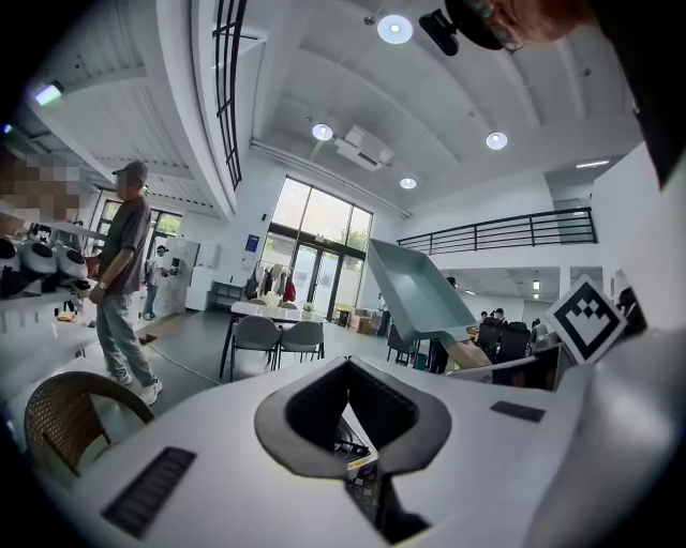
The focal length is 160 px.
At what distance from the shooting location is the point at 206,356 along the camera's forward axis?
1518 millimetres

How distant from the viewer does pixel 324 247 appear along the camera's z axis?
16.860ft

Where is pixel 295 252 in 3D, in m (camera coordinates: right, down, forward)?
(-1.555, -0.715, 4.726)

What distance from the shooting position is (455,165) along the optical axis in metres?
3.988

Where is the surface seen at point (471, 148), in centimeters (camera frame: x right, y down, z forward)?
(356.9, -368.0, 322.9)

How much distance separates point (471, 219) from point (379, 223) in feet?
10.184

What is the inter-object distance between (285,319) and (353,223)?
4.677 metres

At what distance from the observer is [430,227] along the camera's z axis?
5.057 m

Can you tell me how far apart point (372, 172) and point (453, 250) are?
12.699 ft

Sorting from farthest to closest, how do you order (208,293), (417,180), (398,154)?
1. (417,180)
2. (398,154)
3. (208,293)

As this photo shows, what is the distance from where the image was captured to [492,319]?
2.619m

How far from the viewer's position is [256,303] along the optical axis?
220.5 centimetres

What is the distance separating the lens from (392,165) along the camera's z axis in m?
4.745

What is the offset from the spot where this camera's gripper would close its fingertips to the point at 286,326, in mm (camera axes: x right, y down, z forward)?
(-671, 515, 1571)

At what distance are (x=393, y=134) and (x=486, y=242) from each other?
3934mm

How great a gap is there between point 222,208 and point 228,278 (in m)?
1.785

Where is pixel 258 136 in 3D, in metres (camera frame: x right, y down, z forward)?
(-2.585, -4.107, 3.527)

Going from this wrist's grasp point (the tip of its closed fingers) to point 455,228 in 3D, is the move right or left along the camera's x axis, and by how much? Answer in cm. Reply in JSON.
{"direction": "right", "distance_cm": 321.9}

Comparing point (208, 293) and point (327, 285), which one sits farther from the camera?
point (327, 285)

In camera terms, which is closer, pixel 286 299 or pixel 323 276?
pixel 286 299

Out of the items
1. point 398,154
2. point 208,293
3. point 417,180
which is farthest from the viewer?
point 417,180

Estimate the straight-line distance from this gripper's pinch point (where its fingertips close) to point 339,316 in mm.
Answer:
5185

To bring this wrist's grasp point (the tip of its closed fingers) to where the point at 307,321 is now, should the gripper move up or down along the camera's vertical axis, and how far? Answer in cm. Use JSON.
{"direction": "down", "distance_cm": 41.2}

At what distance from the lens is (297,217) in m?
4.790

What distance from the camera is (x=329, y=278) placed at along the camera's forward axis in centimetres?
526.2

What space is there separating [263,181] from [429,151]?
16.753ft
